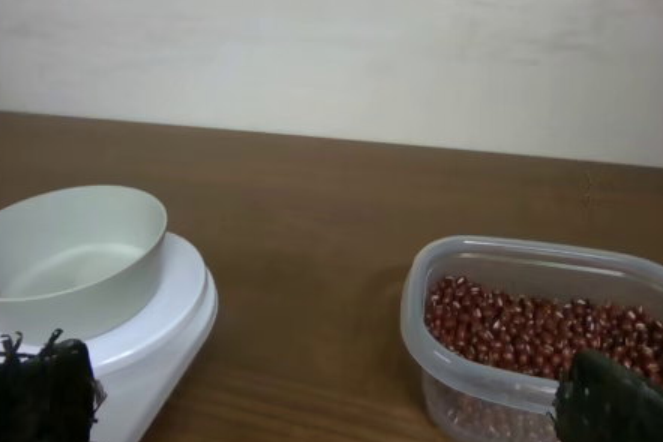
| range to the scale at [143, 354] (cm) | 27.9 |
| lateral correction for the scale | left |
